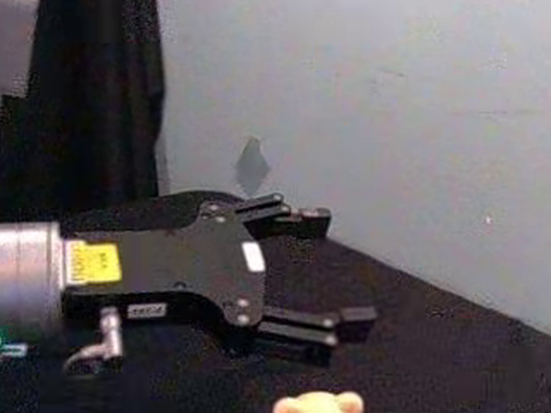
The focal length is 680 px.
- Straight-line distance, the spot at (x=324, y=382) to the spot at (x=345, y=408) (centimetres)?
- 33.8 centimetres
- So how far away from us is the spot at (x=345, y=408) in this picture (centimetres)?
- 14.2 centimetres
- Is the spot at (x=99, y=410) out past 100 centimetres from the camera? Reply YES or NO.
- NO
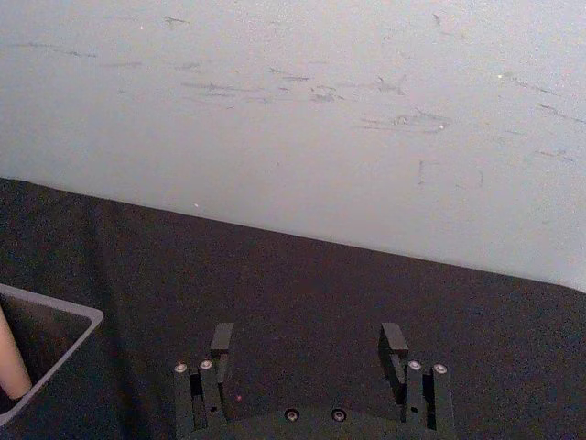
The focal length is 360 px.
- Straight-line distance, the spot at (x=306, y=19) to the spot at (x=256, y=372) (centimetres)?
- 31.2 centimetres
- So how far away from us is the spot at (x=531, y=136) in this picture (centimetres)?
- 34.4 centimetres
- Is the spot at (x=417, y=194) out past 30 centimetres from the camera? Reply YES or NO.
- YES
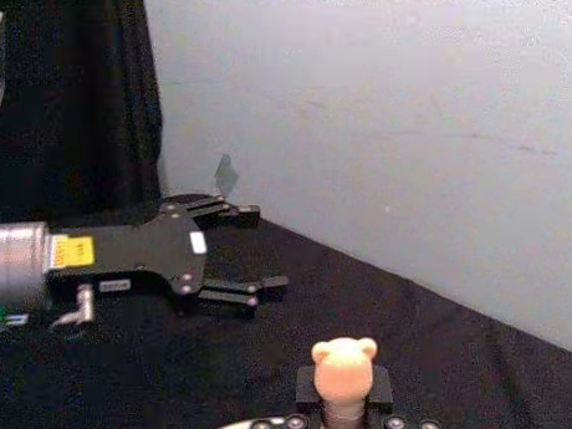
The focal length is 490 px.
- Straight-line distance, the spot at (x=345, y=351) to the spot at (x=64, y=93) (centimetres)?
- 89.4 centimetres
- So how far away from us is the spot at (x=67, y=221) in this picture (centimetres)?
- 74.5 centimetres
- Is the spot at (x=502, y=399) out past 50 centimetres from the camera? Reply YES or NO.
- NO
